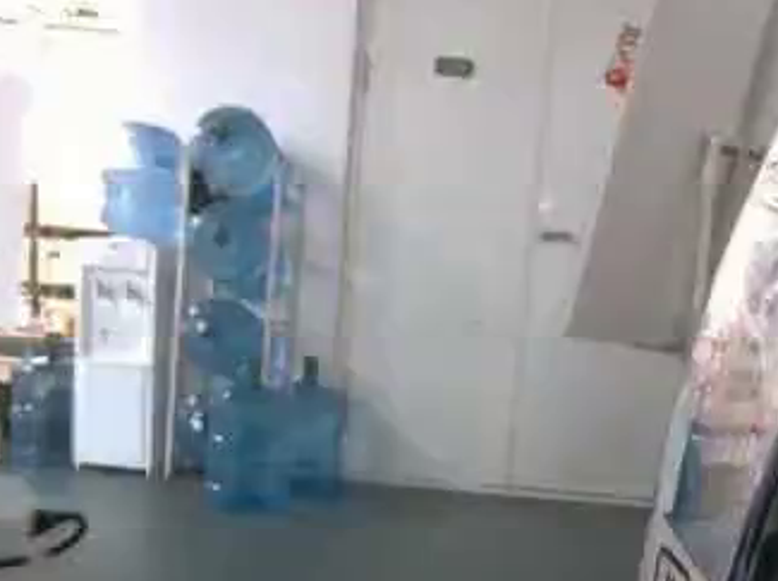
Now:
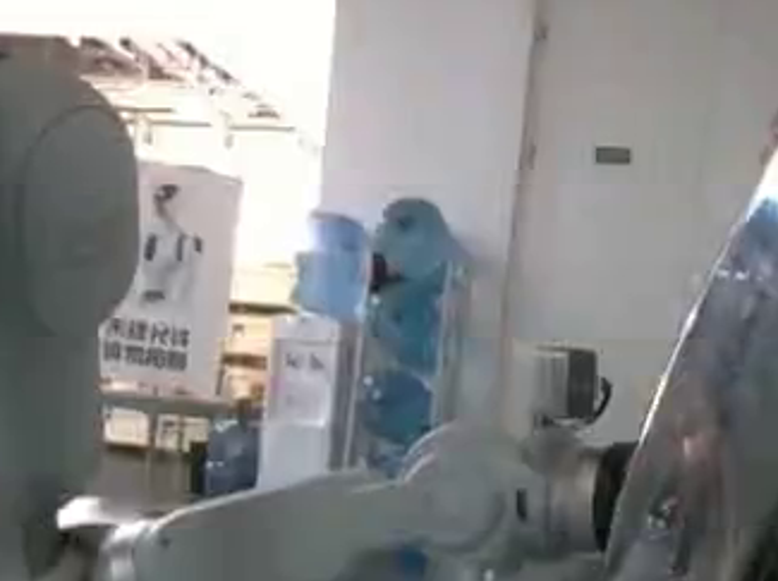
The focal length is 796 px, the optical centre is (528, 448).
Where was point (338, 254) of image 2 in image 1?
[150, 170]
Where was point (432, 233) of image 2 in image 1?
[255, 147]
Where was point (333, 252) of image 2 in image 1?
[145, 167]
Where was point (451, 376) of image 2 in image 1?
[286, 306]
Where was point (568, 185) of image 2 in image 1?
[407, 98]
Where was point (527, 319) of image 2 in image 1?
[368, 244]
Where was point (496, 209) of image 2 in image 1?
[330, 123]
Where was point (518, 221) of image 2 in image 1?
[354, 136]
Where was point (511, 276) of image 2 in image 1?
[349, 197]
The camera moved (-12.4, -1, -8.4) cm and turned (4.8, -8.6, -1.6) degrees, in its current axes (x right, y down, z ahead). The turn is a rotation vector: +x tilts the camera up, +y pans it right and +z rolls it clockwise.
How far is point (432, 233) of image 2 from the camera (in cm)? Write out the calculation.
Same point in image 1: (255, 147)
Lens distortion: small
Corrected for the turn = (255, 147) rotated by (-4.8, 8.6, 1.6) degrees = (395, 225)
Shift in x = 395 - 432 = -37 px
Pixels from centre = 395 - 528 = -133 px
Depth = (focal length * move right - pixels from centre * move ahead) / shift = (796 * (-12.4) - (-133) * (-8.4)) / (-37) = (-9870.4 - 1117.2) / (-37) = -10987.6 / (-37) = 297.0 cm
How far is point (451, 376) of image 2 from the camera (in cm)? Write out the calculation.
Same point in image 1: (286, 306)
Lens distortion: small
Corrected for the turn = (286, 306) rotated by (-4.8, 8.6, 1.6) degrees = (417, 373)
Shift in x = 417 - 451 = -34 px
Pixels from centre = 417 - 528 = -111 px
Depth = (focal length * move right - pixels from centre * move ahead) / shift = (796 * (-12.4) - (-111) * (-8.4)) / (-34) = (-9870.4 - 932.4) / (-34) = -10802.8 / (-34) = 317.7 cm
